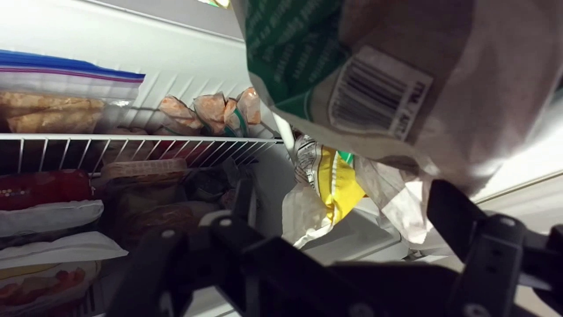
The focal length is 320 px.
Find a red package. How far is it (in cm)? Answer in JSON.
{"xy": [30, 189], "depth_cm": 51.6}
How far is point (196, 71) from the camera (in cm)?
60.2
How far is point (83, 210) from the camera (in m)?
0.542
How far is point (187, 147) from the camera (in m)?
0.643
